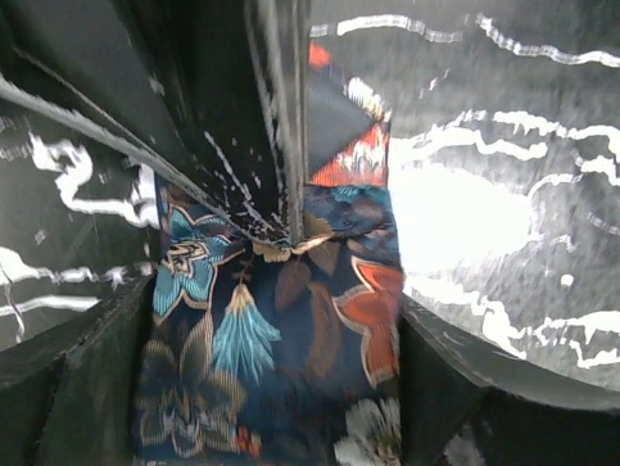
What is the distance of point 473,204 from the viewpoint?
0.181 metres

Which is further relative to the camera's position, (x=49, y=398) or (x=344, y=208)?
(x=344, y=208)

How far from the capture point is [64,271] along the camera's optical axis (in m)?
0.165

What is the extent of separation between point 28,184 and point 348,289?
117 mm

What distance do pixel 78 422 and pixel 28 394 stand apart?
0.069ft

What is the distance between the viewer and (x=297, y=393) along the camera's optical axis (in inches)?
4.50

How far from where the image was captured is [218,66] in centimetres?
7.9

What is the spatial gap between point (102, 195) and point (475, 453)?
5.43 inches

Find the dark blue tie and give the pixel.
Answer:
[272,366]

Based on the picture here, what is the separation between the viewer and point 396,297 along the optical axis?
12.5cm

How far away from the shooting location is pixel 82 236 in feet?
0.543

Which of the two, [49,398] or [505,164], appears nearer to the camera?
[49,398]

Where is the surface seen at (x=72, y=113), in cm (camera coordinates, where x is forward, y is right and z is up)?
(9.6, -4.7, 2.4)

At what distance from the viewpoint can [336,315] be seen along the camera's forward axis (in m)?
0.121

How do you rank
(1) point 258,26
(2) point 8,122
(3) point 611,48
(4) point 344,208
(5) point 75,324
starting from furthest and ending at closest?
(3) point 611,48 > (2) point 8,122 > (4) point 344,208 > (5) point 75,324 > (1) point 258,26

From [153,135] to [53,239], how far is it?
8.9 cm

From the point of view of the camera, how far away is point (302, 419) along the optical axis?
0.373 ft

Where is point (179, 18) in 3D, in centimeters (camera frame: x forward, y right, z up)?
(7.2, -1.9, 3.2)
